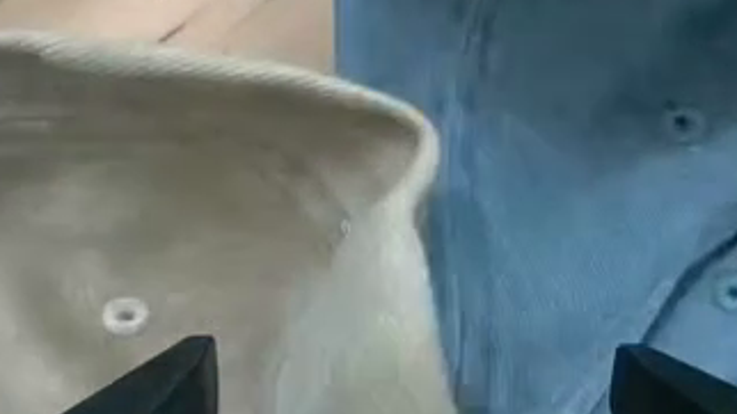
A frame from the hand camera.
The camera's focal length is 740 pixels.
(1) What's the distance to the surface at 33,46 from the camera position? Roughly is fine. Answer in a sentence.
Solution: The camera's distance to the surface at 33,46 comes out to 102 millimetres.
(2) Which has more distance from the camera: the surface at 230,273 or the surface at 644,412? Answer in a sentence.
Solution: From the camera's viewpoint, the farther of the surface at 644,412 and the surface at 230,273 is the surface at 230,273.
(3) camera to the surface at 131,195 distance pls
Roughly is fine. Answer in a sentence.
Solution: The z-distance from the camera to the surface at 131,195 is 128 millimetres.
(4) What depth does the camera see the surface at 365,168 at? Roughly is fine. Answer in a sentence.
Solution: From where the picture was taken, the surface at 365,168 is about 120 millimetres away.
